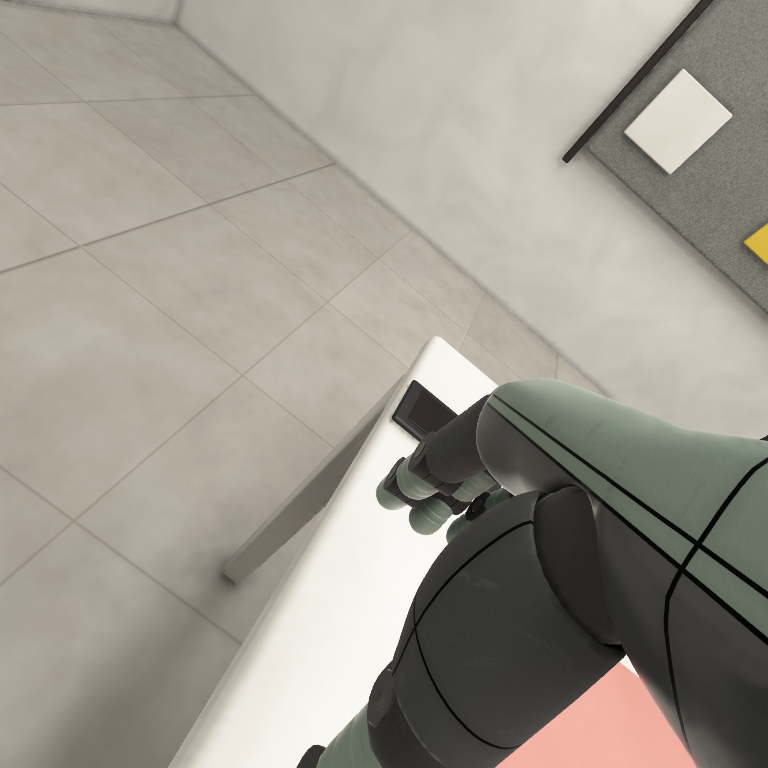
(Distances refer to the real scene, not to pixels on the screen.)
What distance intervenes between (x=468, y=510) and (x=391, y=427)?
0.839 ft

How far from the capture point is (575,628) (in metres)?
0.080

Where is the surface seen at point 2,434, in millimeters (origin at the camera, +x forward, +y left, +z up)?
(973, 795, -105)

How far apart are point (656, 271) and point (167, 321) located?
243.4 centimetres

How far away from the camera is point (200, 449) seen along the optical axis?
120.0cm

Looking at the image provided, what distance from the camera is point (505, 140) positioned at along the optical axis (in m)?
2.441

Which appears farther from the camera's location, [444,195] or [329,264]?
[444,195]

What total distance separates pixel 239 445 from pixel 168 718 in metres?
0.611

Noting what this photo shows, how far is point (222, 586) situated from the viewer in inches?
40.65

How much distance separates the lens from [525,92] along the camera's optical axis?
2.306 m

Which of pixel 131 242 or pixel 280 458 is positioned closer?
pixel 280 458

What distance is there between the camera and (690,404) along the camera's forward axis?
2826 mm

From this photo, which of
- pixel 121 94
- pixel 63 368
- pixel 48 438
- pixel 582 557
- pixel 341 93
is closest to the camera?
pixel 582 557

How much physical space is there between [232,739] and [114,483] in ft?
3.052

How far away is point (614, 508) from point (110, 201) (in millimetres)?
1867

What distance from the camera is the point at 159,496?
107.3cm

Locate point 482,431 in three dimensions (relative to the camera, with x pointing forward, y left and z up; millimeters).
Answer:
(138, -29, -14)

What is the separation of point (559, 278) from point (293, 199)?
155.0 cm

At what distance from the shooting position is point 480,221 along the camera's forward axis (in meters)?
2.692

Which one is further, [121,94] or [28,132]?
[121,94]

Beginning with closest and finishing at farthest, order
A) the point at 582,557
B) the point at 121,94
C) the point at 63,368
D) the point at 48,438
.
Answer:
the point at 582,557 → the point at 48,438 → the point at 63,368 → the point at 121,94

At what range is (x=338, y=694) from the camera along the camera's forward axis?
0.306 metres

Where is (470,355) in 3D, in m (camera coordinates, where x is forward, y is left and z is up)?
(2.298, -0.426, 0.140)
